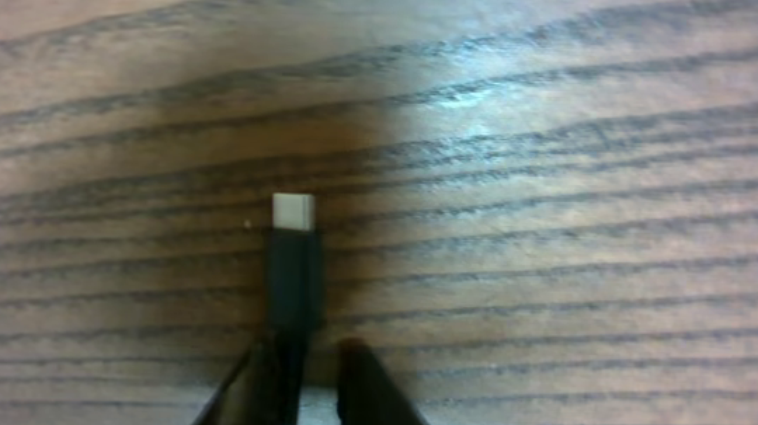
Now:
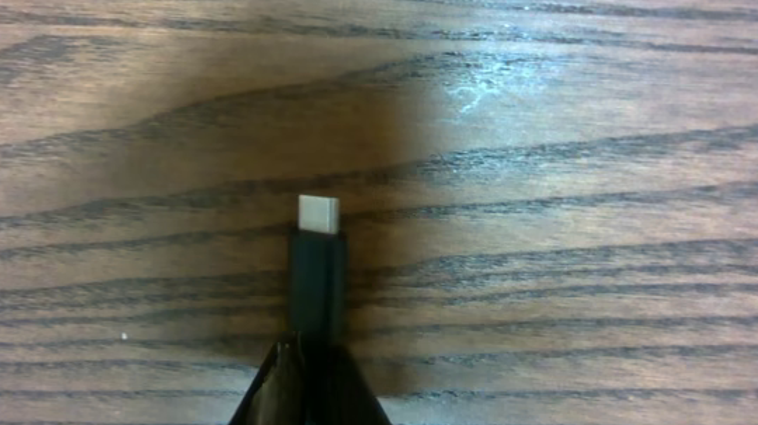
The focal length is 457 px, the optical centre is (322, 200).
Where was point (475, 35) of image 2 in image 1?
out of view
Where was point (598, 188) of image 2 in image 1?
[749, 44]
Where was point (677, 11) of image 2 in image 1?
out of view
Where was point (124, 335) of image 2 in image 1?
[247, 223]
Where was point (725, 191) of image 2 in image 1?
out of view
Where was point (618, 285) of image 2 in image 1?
out of view
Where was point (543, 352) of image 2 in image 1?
[691, 219]
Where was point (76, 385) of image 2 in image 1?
[190, 282]
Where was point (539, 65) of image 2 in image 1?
out of view
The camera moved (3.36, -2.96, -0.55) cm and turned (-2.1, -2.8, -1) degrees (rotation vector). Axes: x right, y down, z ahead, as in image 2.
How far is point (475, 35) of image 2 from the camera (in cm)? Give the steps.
In image 1: out of view, so can't triangulate
Estimated depth ≈ 8.5 cm
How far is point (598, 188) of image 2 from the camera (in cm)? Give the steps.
In image 1: (749, 44)
Lens distortion: small
With the camera's turn undone = (749, 44) rotated by (2.1, 2.8, 1) degrees = (802, 25)
Shift in x = 802 - 598 = 204 px
Pixels from centre = 802 - 322 = 480 px
Depth = (focal length * move right - pixels from centre * move ahead) / shift = (457 * 3.36 - 480 * (-0.55)) / 204 = (1535.52 - (-264)) / 204 = 1799.52 / 204 = 8.8 cm
